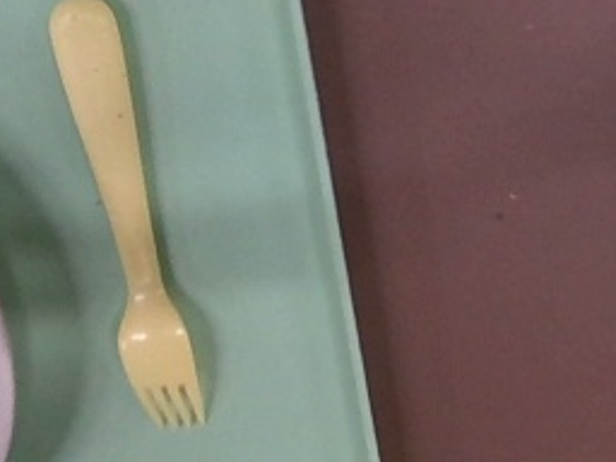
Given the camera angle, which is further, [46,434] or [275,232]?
[46,434]

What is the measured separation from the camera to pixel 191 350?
33.4 cm

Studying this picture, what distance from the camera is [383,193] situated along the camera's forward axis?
0.31 m

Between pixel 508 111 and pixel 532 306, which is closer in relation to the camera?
pixel 508 111

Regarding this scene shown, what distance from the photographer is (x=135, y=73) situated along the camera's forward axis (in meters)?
0.30

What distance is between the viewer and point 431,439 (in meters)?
0.35

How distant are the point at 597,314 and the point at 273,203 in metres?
0.12

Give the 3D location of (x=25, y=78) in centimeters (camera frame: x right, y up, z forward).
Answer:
(-9.4, 5.1, 30.2)

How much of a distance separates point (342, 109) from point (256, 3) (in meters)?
0.04

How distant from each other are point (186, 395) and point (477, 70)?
15.6 cm

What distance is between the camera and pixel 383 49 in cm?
29.1

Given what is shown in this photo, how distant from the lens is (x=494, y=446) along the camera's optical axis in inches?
13.61

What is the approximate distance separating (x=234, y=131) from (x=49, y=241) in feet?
0.26

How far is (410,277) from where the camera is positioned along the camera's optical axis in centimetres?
32.2

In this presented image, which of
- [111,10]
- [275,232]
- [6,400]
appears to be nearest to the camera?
[111,10]

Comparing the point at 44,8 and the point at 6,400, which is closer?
the point at 44,8

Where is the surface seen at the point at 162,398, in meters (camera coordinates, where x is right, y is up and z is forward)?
(-0.053, -0.060, 0.342)

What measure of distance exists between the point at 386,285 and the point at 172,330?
0.08 m

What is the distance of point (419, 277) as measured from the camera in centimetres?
32.2

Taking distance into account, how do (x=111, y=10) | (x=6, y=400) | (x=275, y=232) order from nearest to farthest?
1. (x=111, y=10)
2. (x=275, y=232)
3. (x=6, y=400)

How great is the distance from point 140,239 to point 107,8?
7.9 centimetres

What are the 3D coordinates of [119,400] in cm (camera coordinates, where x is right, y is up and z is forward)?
(-7.0, -6.2, 34.9)

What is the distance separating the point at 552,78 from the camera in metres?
0.29
